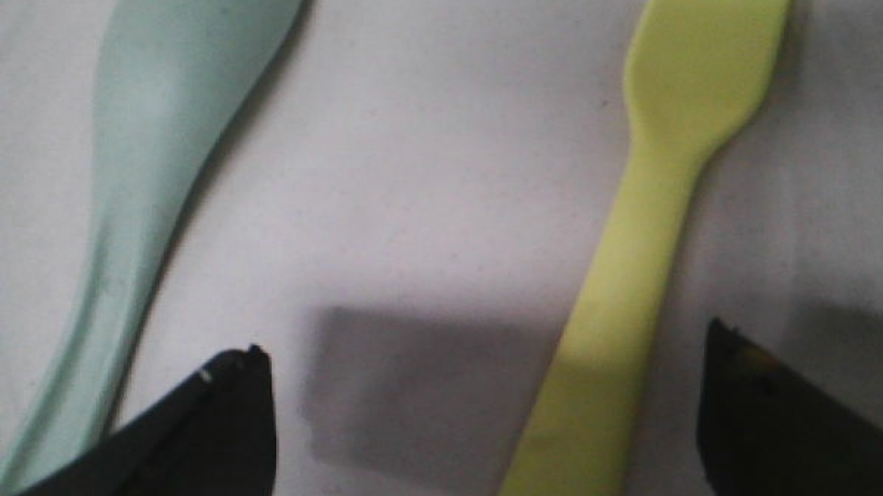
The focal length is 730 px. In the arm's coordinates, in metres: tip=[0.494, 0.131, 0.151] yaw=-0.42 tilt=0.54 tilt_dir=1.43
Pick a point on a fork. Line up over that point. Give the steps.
Fork: at (703, 52)
Going straight down, the gripper lands at: (506, 383)
Offset right in the image ≈ 0.040 m
Offset up in the image ≈ 0.060 m
Image right, in the arm's axes = (cos(yaw), sin(yaw)) = (cos(-0.42), sin(-0.42)) = (0.913, -0.408)
Image up, in the arm's axes = (-sin(yaw), cos(yaw)) = (0.408, 0.913)
Move = offset right × image right + offset up × image up = 0.040 × (0.913, -0.408) + 0.060 × (0.408, 0.913) = (0.061, 0.038) m
Target = tip + move = (0.494, 0.131) + (0.061, 0.038) = (0.555, 0.169) m
Length of the move = √(0.061² + 0.038²) = 0.072 m
Lined up before moving (within 0.02 m)? 0.072 ≥ 0.02, so no
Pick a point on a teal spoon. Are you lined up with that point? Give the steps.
Teal spoon: at (208, 8)
Going straight down, the gripper lands at: (506, 383)
Offset right in the image ≈ -0.052 m
Offset up in the image ≈ 0.072 m
Image right, in the arm's axes = (cos(yaw), sin(yaw)) = (cos(-0.42), sin(-0.42)) = (0.913, -0.408)
Image up, in the arm's axes = (-sin(yaw), cos(yaw)) = (0.408, 0.913)
Move = offset right × image right + offset up × image up = -0.052 × (0.913, -0.408) + 0.072 × (0.408, 0.913) = (-0.018, 0.087) m
Target = tip + move = (0.494, 0.131) + (-0.018, 0.087) = (0.476, 0.218) m
Length of the move = √((-0.018)² + 0.087²) = 0.089 m
Lined up (within 0.02 m)? 0.089 ≥ 0.02, so no
